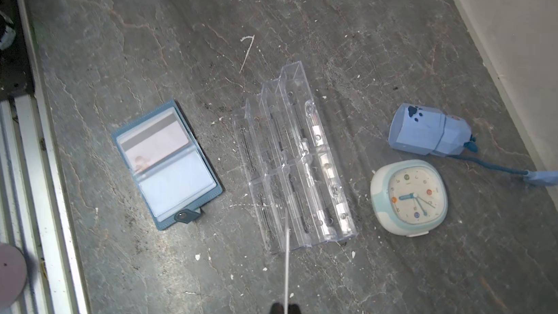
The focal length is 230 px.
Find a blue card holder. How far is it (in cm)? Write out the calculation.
Pixel: (173, 173)
Endpoints: (143, 116), (195, 219)
Size in pixels = √((195 - 143)² + (219 - 116)²) = 115 px
Actual size ≈ 17.0 cm
Distance = focal length × actual size / size in pixels = 230 × 17.0 / 115 = 34.0 cm
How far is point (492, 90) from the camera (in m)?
0.391
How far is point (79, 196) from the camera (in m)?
0.331
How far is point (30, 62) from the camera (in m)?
0.359
